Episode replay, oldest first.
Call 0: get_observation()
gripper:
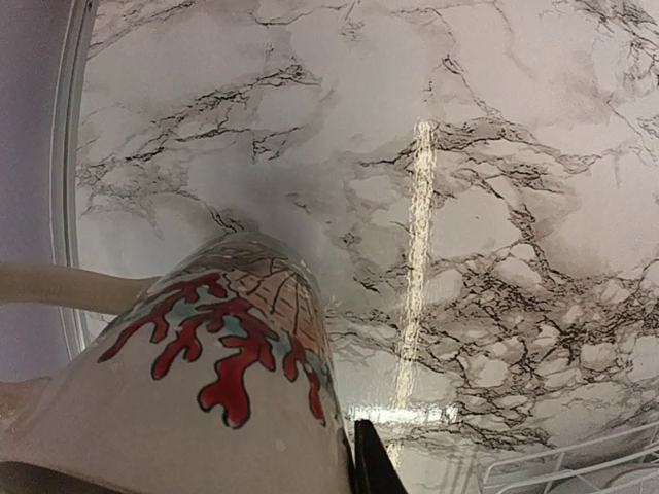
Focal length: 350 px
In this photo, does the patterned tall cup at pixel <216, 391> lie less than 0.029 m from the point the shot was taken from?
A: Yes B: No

B: No

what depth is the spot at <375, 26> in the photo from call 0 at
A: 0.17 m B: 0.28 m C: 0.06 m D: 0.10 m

A: 0.17 m

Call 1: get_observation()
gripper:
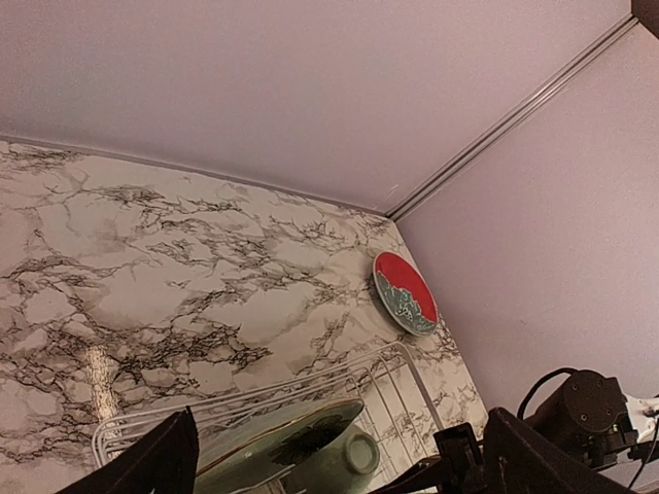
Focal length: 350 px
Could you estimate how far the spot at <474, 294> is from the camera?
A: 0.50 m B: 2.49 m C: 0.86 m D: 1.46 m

C: 0.86 m

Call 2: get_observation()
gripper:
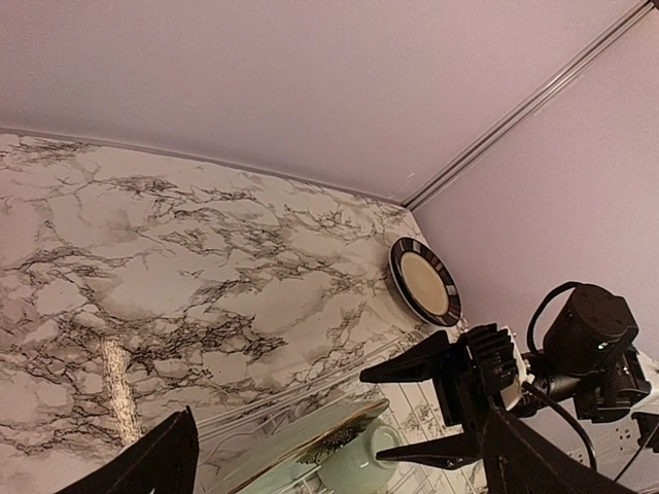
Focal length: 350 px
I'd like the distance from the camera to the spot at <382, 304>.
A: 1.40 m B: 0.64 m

B: 0.64 m

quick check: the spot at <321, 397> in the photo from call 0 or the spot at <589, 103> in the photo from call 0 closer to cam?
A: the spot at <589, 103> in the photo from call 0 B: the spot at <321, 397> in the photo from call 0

B: the spot at <321, 397> in the photo from call 0

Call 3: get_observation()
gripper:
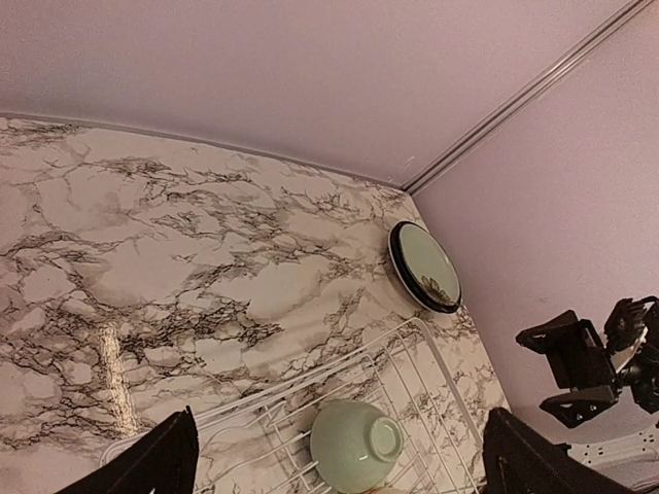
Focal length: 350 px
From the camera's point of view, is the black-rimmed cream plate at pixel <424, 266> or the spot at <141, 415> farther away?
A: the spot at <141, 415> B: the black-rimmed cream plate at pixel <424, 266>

B: the black-rimmed cream plate at pixel <424, 266>

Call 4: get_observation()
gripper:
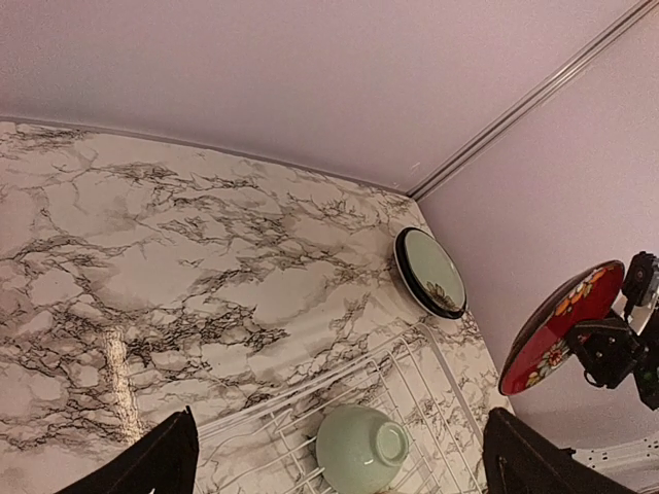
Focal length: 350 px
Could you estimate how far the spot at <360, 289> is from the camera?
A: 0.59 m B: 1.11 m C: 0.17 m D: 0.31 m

A: 0.59 m

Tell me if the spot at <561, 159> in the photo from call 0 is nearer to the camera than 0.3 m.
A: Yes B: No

A: Yes

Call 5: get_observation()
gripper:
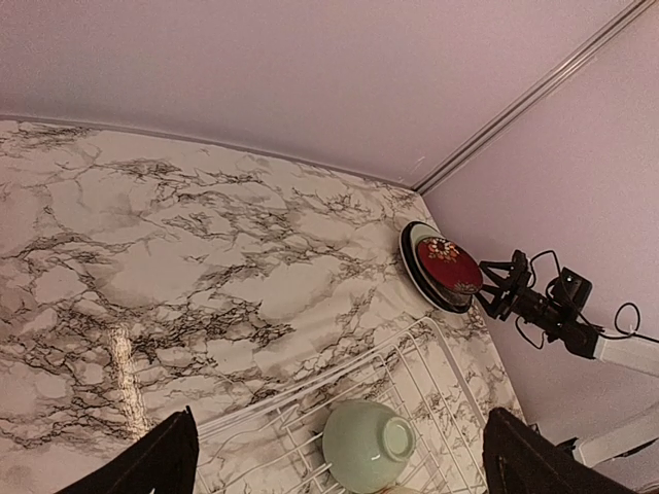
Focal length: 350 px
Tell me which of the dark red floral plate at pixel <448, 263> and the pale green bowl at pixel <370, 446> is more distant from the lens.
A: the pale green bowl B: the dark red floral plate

B: the dark red floral plate

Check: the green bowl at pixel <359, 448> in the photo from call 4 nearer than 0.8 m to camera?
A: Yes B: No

A: Yes

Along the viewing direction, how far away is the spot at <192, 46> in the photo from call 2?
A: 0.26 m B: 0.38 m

B: 0.38 m

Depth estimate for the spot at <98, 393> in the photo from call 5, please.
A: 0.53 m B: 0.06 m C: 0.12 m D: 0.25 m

D: 0.25 m

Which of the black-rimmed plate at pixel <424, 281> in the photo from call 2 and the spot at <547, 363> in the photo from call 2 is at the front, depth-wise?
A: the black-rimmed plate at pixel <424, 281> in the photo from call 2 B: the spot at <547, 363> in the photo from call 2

B: the spot at <547, 363> in the photo from call 2

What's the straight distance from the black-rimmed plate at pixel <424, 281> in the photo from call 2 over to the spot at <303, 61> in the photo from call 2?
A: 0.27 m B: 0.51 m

B: 0.51 m

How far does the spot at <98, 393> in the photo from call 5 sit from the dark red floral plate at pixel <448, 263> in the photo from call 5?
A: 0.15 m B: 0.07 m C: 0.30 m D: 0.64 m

D: 0.64 m

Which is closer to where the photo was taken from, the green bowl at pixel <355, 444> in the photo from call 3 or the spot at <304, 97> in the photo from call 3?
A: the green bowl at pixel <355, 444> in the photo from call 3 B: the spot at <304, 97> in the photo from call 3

A: the green bowl at pixel <355, 444> in the photo from call 3

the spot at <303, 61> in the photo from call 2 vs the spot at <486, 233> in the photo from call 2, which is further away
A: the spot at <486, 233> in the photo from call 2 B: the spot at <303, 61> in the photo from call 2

A: the spot at <486, 233> in the photo from call 2

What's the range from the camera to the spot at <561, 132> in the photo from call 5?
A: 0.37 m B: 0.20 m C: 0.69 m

C: 0.69 m

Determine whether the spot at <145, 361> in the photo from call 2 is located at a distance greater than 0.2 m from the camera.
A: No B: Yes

B: Yes

